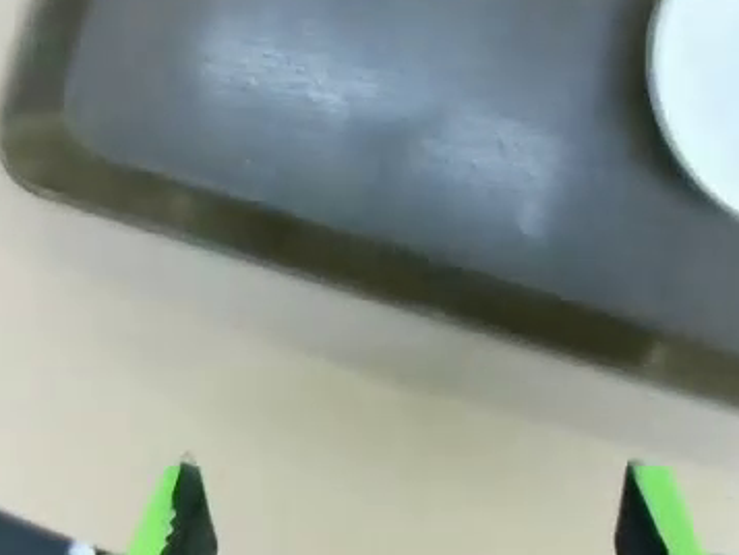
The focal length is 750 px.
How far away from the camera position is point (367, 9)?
0.916 feet

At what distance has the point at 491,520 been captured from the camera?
321mm

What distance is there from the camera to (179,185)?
0.961ft

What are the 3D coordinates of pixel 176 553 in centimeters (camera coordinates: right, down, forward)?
(-3.3, 4.6, 11.8)

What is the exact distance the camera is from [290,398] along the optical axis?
0.312m

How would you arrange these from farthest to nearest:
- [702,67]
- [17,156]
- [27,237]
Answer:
[27,237] → [17,156] → [702,67]

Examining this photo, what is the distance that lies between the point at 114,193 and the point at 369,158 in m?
0.100

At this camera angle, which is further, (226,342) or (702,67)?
(226,342)

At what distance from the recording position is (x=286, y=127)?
288 mm

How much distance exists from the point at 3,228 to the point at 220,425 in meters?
0.129

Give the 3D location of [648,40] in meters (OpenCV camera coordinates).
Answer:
(0.112, -0.096, 0.278)

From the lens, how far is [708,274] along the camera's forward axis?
11.61 inches

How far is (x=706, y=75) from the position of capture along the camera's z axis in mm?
245

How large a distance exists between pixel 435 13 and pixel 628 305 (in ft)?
0.464

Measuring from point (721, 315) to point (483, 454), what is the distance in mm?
119

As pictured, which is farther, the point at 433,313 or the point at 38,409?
the point at 38,409

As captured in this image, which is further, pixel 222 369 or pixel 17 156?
pixel 222 369

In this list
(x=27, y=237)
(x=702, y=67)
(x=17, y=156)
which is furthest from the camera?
(x=27, y=237)

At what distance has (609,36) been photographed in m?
0.279

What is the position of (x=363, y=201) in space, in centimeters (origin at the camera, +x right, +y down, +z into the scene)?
(-0.3, -2.9, 29.3)

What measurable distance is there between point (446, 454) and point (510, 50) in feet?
0.555

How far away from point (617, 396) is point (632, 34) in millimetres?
152

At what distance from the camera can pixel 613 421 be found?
311 millimetres
